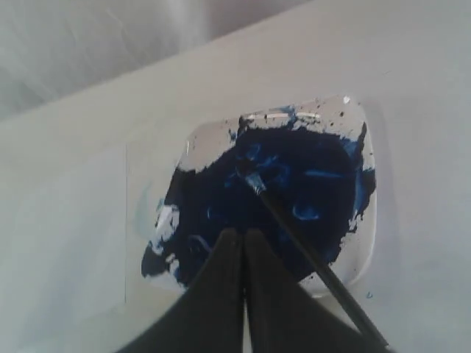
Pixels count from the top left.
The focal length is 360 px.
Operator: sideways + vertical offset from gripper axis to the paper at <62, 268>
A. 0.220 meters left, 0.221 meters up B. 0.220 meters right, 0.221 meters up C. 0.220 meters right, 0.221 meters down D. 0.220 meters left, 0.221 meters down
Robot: D
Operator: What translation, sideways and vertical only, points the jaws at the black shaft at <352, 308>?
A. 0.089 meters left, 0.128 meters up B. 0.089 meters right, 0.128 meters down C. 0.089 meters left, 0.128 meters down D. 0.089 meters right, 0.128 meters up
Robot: B
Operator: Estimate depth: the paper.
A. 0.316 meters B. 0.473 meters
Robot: B
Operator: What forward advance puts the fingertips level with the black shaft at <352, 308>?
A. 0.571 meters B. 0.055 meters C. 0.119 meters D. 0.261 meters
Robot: C
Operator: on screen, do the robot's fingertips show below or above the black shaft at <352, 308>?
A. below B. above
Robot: B
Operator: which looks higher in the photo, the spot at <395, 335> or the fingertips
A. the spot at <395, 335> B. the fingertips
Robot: B
